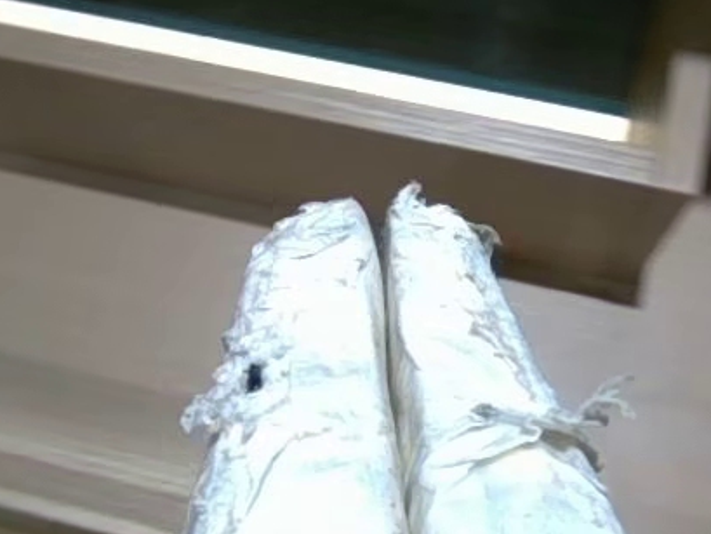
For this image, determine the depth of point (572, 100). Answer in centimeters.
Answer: 67.6 centimetres
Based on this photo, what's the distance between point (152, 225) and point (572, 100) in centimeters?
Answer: 26.0 centimetres
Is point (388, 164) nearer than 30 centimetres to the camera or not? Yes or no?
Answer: No
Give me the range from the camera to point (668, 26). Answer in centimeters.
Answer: 55.4 centimetres
